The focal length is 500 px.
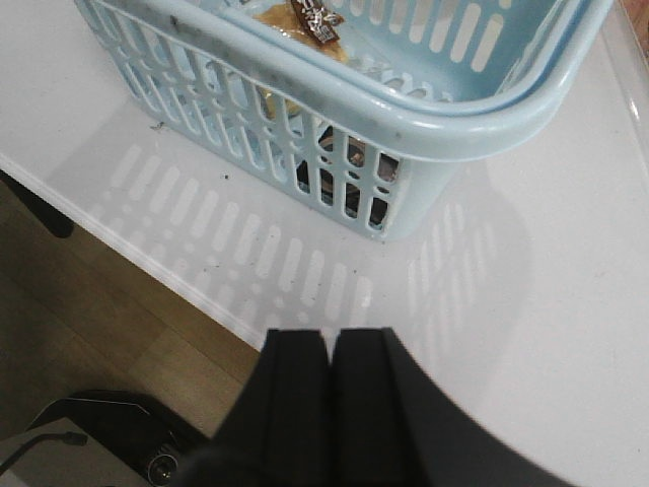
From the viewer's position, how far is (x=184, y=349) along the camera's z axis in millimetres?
1092

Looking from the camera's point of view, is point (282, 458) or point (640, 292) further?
point (640, 292)

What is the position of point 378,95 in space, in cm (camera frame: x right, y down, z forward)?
(2.3, -5.4, 19.7)

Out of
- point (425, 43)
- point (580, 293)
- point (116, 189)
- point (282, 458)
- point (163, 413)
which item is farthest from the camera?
point (163, 413)

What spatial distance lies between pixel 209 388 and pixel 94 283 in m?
0.36

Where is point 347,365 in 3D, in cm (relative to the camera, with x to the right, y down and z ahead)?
(0.5, 2.6, 9.9)

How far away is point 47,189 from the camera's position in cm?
38.7

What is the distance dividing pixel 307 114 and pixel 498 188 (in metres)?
0.21

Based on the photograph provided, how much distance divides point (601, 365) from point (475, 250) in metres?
0.11

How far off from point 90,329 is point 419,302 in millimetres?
959

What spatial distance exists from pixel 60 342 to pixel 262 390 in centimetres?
116.5

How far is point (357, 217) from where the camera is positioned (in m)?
0.34

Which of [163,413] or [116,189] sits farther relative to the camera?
[163,413]

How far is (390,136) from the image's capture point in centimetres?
19.8

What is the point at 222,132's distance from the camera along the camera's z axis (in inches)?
13.63

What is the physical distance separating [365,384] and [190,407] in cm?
104.8

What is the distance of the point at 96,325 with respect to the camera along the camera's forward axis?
1.11 meters

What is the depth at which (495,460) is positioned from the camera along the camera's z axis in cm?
6.9

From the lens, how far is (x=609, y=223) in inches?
15.22

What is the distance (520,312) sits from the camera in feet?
1.17

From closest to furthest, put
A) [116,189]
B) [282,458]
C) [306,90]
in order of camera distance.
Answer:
1. [282,458]
2. [306,90]
3. [116,189]

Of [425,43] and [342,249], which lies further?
[425,43]

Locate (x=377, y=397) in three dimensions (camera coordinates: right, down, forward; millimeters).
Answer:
(10, 29, 88)
